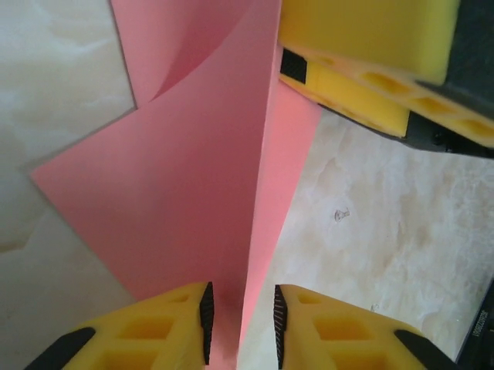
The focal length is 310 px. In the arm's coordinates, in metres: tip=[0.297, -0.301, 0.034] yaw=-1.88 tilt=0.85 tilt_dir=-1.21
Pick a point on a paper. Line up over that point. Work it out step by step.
Paper: pixel (172, 194)
Where the gripper would land: (228, 292)
Error right in the image: about -0.017 m
Error up in the image: about 0.032 m
Image right, in the arm's axes = (cos(yaw), sin(yaw)) = (cos(-1.88), sin(-1.88)) = (-0.304, -0.953)
Image up, in the arm's axes = (-sin(yaw), cos(yaw)) = (0.953, -0.304)
Move = error right * image right + error up * image up = -0.017 * (-0.304, -0.953) + 0.032 * (0.953, -0.304) = (0.036, 0.006) m
Target = tip + move = (0.297, -0.301) + (0.036, 0.006) = (0.333, -0.295) m
Length of the move = sqrt(0.036^2 + 0.006^2) = 0.036 m
Lined up before moving (within 0.02 m)? 0.036 >= 0.02, so no
